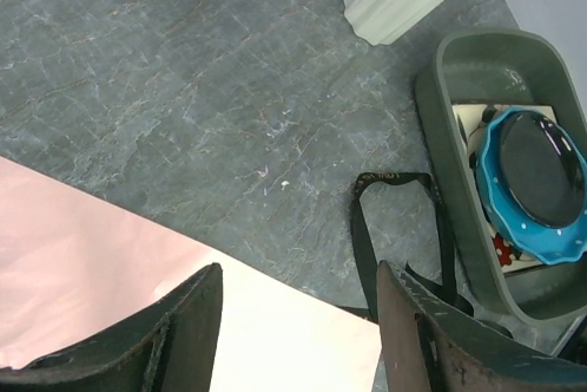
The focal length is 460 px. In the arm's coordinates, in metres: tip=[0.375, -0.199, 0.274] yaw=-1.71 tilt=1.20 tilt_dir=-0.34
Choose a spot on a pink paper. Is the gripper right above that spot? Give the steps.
Pink paper: pixel (33, 263)
Spot straight below the gripper: (160, 317)
Gap right in the image ~ -0.096 m
Gap up in the image ~ 0.036 m
Image right, in the arm's axes = (cos(yaw), sin(yaw)) = (cos(-1.71), sin(-1.71)) = (-0.139, -0.990)
Image up, in the arm's axes = (-sin(yaw), cos(yaw)) = (0.990, -0.139)
Move = gap right * image right + gap up * image up = -0.096 * (-0.139, -0.990) + 0.036 * (0.990, -0.139) = (0.049, 0.090) m
Goal = tip + move = (0.375, -0.199) + (0.049, 0.090) = (0.424, -0.109) m
Distance to move = sqrt(0.049**2 + 0.090**2) = 0.102 m
Lined up (within 0.02 m)? 0.102 >= 0.02, so no
